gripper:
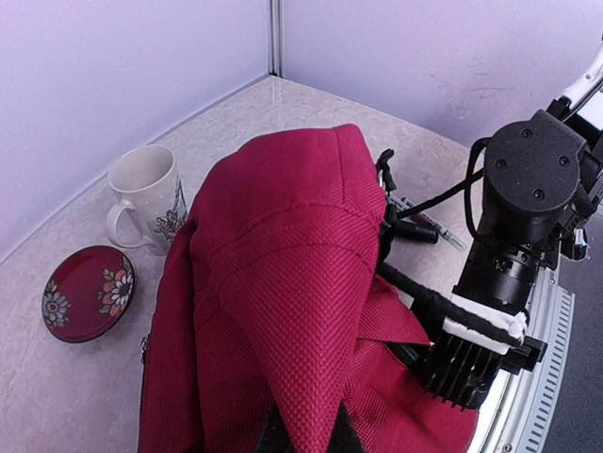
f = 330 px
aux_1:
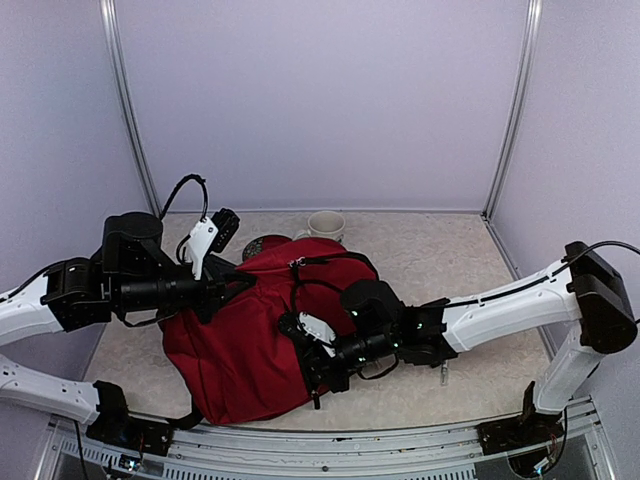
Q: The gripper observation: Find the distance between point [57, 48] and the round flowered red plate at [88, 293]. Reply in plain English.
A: Straight-line distance, point [57, 48] to the round flowered red plate at [88, 293]: 400 millimetres.
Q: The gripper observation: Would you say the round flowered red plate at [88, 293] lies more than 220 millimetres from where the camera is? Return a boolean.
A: True
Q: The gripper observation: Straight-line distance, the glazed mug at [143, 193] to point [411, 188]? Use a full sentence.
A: As the crow flies, the glazed mug at [143, 193] to point [411, 188] is 428 millimetres.
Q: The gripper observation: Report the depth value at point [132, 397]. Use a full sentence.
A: Measured from the camera, point [132, 397] is 320 millimetres away.
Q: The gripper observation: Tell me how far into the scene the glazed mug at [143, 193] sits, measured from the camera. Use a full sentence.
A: The glazed mug at [143, 193] sits 358 millimetres from the camera.
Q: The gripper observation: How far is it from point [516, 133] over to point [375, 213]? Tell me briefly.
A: Straight-line distance, point [516, 133] to point [375, 213]: 125 millimetres.
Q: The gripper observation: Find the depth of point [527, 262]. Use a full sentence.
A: The depth of point [527, 262] is 194 millimetres.
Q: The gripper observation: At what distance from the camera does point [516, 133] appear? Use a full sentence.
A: Measured from the camera, point [516, 133] is 155 millimetres away.
